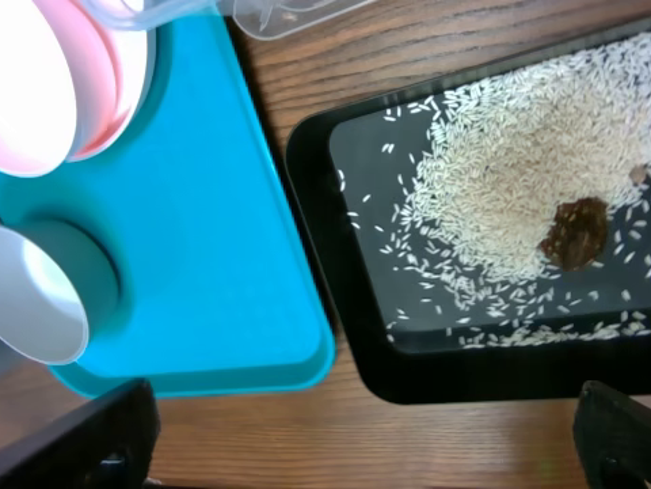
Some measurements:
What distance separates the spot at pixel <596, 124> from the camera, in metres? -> The spot at pixel <596, 124> sits about 0.210 m away.
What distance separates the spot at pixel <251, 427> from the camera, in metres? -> The spot at pixel <251, 427> sits about 0.400 m away.
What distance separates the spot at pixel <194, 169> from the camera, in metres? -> The spot at pixel <194, 169> sits about 0.309 m away.
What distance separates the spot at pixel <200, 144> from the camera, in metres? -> The spot at pixel <200, 144> sits about 0.300 m away.
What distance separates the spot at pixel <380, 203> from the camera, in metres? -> The spot at pixel <380, 203> sits about 0.271 m away.
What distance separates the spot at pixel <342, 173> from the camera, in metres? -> The spot at pixel <342, 173> sits about 0.272 m away.
